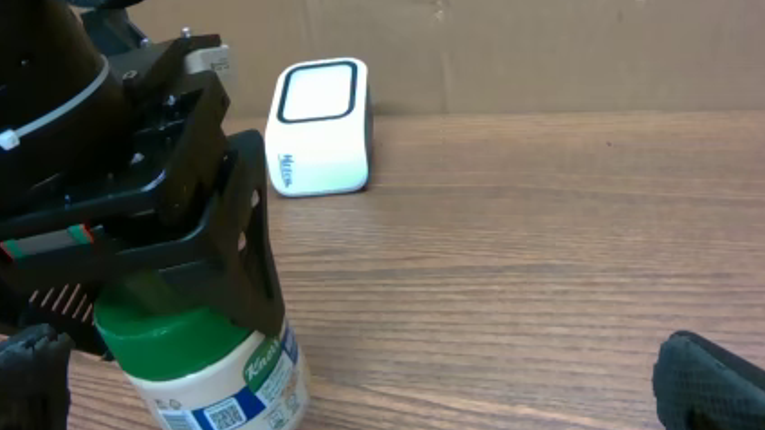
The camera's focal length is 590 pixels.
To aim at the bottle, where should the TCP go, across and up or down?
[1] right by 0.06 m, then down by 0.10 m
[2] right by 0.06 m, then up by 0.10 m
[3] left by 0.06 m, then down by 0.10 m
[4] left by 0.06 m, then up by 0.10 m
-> [3]
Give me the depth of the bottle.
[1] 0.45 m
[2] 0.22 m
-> [2]
